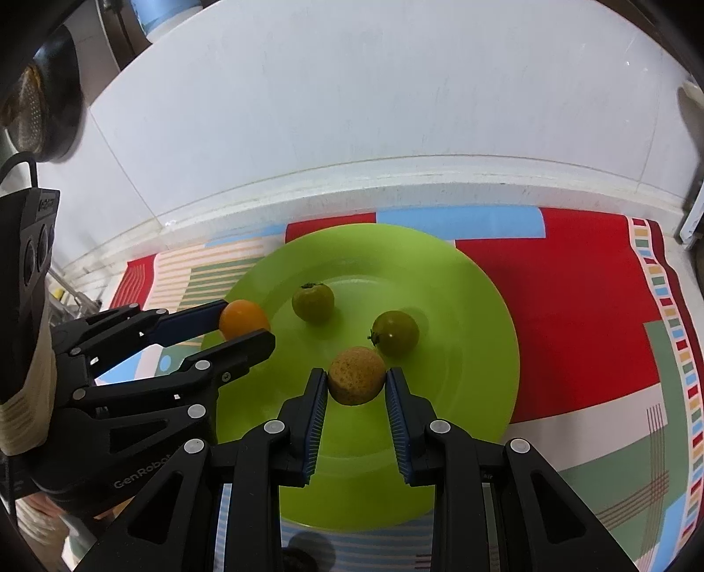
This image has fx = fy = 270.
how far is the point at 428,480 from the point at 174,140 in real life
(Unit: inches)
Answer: 12.0 inches
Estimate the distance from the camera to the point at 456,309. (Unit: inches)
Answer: 6.5 inches
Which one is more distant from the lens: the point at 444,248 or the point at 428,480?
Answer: The point at 444,248
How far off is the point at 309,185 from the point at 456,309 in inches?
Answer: 6.5 inches
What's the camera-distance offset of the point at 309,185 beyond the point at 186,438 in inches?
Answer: 6.2 inches
